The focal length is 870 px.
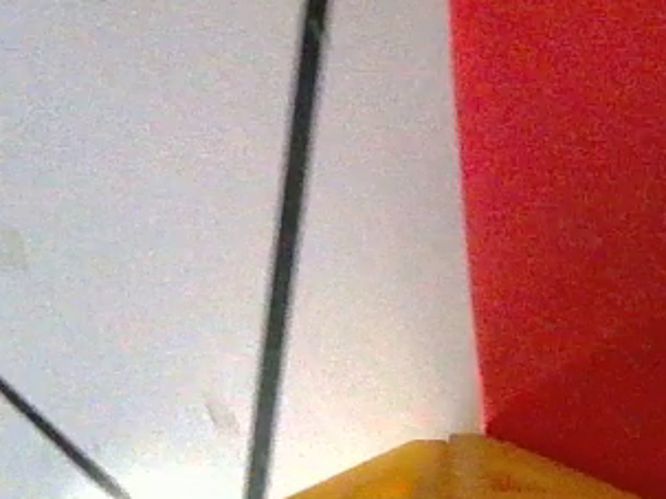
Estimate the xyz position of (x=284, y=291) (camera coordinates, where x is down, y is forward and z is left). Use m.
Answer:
(0.005, 0.109, 0.006)

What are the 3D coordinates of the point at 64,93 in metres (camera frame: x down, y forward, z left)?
(-0.023, 0.132, 0.039)

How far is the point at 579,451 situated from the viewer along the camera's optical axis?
0.085 m

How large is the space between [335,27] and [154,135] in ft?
0.122

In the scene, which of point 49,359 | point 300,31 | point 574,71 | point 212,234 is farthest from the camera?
point 49,359

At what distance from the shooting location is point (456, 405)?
0.095m

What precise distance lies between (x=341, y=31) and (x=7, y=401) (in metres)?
0.113

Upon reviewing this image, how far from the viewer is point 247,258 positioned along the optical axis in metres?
0.112

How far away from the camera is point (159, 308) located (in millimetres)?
129

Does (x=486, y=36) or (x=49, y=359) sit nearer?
(x=486, y=36)

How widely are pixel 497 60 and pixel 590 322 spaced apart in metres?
0.026

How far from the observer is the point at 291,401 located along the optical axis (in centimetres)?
11.4

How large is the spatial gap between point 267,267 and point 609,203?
0.159 feet

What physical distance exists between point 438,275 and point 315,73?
2.6cm

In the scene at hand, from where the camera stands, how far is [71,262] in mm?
143

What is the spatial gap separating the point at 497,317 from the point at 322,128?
29 mm

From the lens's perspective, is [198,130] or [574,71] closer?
[574,71]

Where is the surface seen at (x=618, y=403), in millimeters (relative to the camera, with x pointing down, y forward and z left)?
(14, 80, -27)

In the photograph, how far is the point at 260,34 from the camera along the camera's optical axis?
0.100 meters

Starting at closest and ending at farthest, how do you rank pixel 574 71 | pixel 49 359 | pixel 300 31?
pixel 574 71
pixel 300 31
pixel 49 359

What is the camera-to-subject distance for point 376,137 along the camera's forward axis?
92 mm

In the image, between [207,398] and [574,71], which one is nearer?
[574,71]

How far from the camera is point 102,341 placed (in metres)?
0.143
